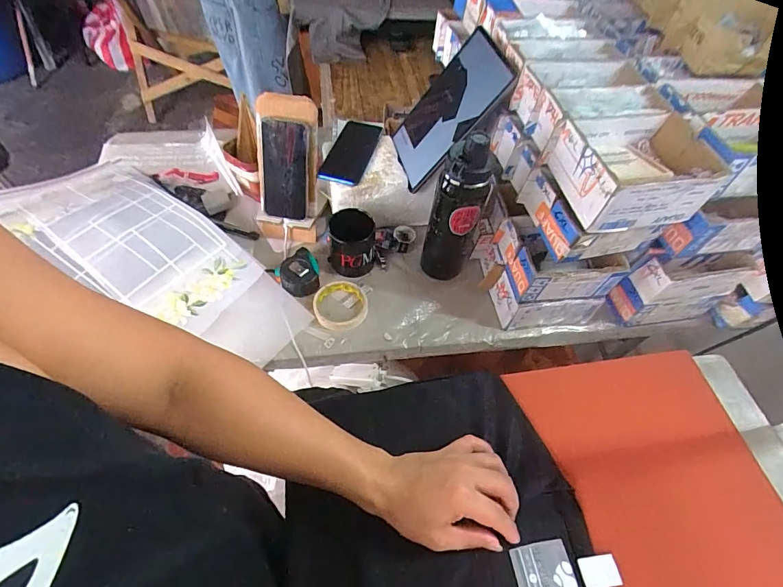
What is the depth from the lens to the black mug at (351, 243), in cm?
74.7
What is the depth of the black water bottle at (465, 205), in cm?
66.7
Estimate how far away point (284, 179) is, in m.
0.711
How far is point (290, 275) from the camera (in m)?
0.711
